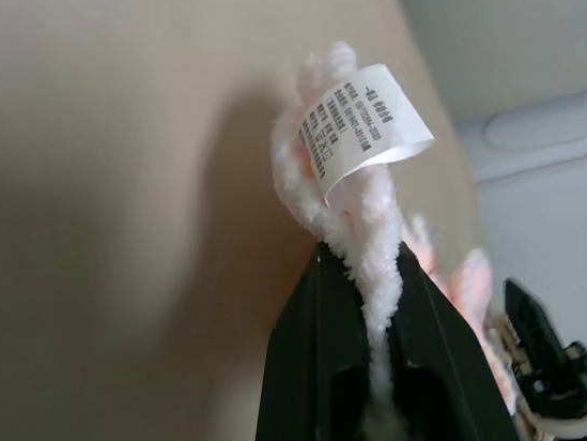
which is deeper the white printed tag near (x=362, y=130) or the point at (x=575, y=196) It would be the point at (x=575, y=196).
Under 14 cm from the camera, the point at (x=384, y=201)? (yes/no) Yes.
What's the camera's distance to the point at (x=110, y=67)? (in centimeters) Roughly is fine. Close to 9 cm.
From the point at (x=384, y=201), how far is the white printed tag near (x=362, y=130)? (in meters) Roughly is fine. Straight line: 0.02 m.
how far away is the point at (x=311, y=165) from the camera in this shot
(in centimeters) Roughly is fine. About 9 cm.
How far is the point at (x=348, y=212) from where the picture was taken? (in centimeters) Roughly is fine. Around 8 cm.
